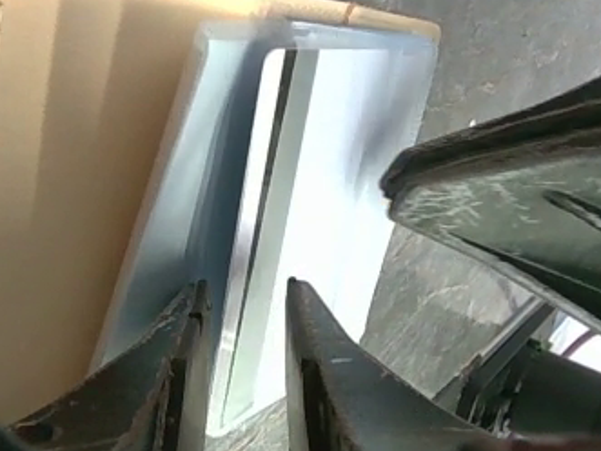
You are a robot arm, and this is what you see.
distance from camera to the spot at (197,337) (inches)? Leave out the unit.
4.5
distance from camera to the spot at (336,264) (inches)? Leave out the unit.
7.6
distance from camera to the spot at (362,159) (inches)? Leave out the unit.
7.2
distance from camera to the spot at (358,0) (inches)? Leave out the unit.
7.0
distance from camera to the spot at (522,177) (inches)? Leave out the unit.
6.6
